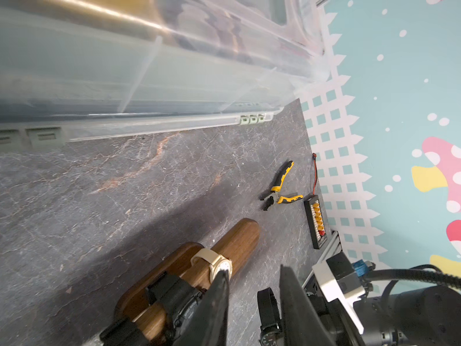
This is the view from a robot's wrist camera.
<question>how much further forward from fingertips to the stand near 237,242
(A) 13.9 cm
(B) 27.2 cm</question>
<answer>(A)</answer>
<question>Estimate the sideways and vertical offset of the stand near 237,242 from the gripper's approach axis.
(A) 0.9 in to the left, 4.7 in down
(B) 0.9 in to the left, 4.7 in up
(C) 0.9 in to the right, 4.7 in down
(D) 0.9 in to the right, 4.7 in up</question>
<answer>(A)</answer>
